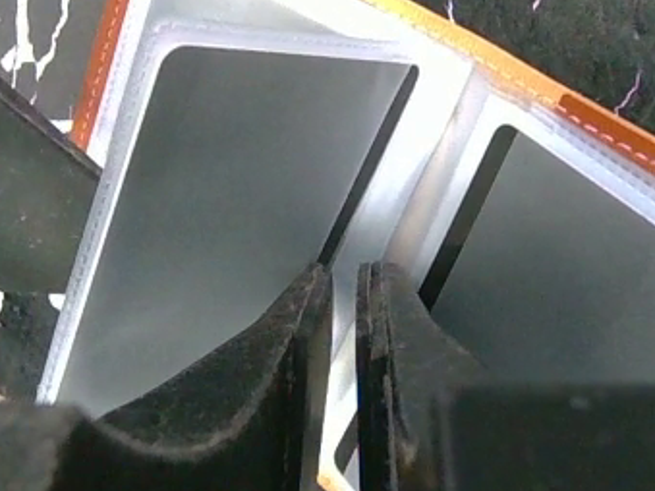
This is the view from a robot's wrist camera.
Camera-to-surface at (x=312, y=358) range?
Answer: 11.7cm.
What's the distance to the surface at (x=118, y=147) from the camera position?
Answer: 9.9cm.
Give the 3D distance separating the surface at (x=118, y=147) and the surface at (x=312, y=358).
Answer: 4.2cm.
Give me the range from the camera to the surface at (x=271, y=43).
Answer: 10.6cm.
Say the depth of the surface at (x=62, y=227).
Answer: 11.6cm.
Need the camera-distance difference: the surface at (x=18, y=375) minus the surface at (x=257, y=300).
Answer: 9.1cm.
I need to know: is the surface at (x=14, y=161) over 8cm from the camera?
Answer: Yes.
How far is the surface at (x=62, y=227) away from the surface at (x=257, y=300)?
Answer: 3.9cm.
